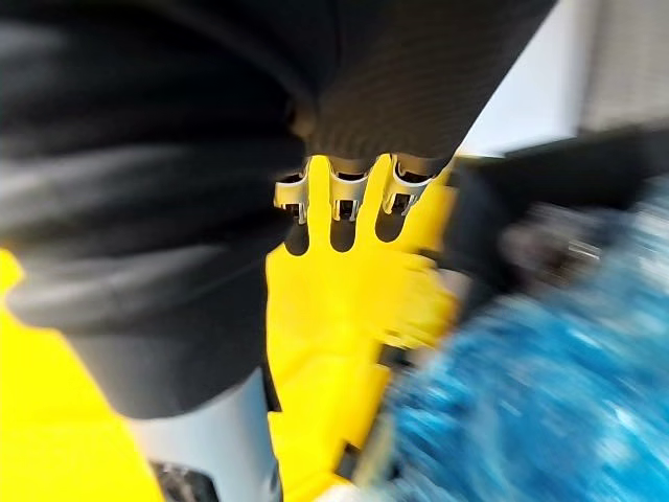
Out of point [388, 145] and point [106, 274], which is closer in?
=> Point [106, 274], I think.
Let me know the depth of point [480, 98]. Round it.
=> Point [480, 98] sits about 7 centimeters away.
Less than 8.2 centimeters between the lens and point [171, 225]? Write 1 for yes and 0 for no.
=> 1
How far off is point [363, 151] from whoever took this picture? Round it.
=> Its depth is about 8 centimeters.
How far apart, point to point, are point [388, 145] and point [171, 225]? Round it.
=> roughly 5 centimeters
